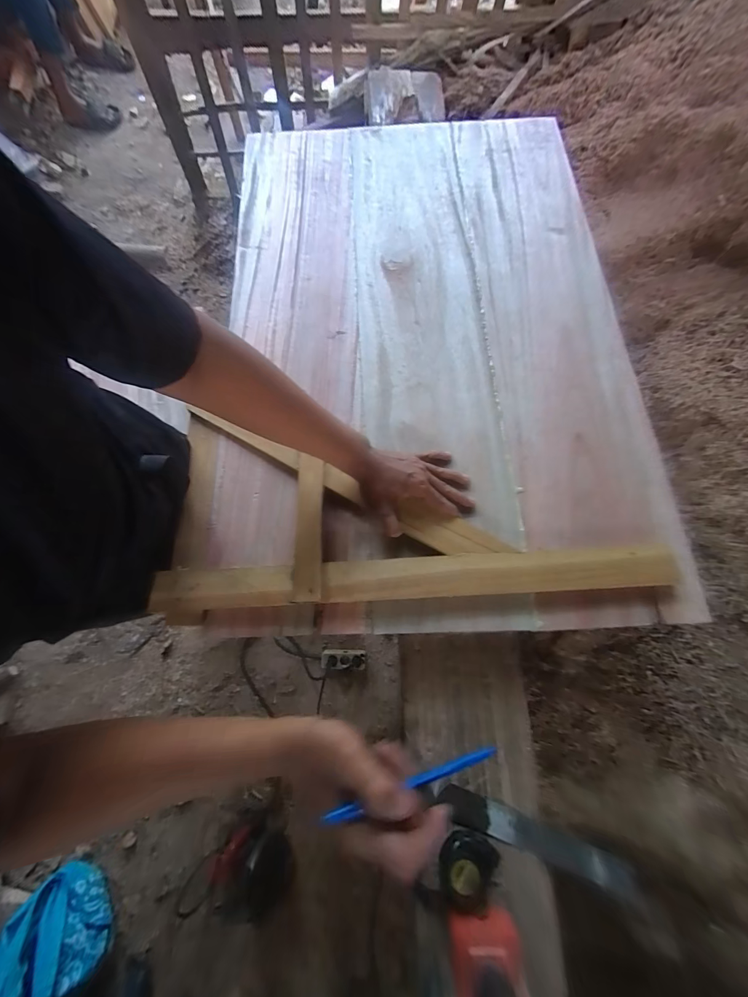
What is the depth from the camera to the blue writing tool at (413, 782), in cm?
28.7
